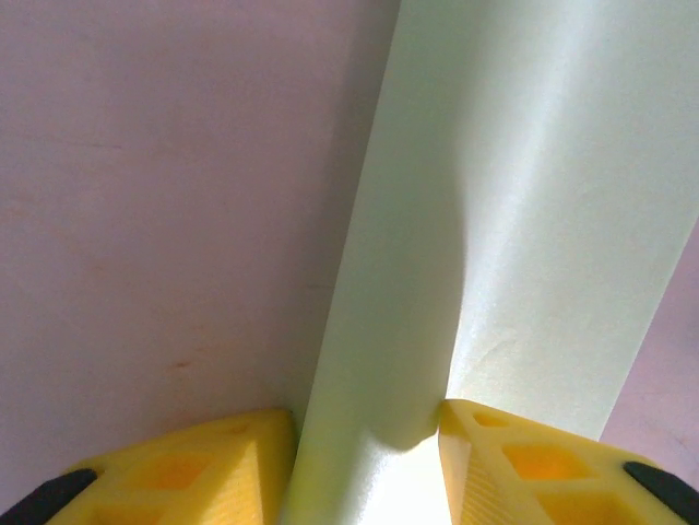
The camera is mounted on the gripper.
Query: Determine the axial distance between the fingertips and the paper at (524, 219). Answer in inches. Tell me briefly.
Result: 0.4 inches.
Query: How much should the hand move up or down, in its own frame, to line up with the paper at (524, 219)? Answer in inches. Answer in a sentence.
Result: Move the gripper 1.7 inches up.
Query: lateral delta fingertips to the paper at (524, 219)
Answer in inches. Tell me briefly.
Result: Looks like 1.3 inches to the right.
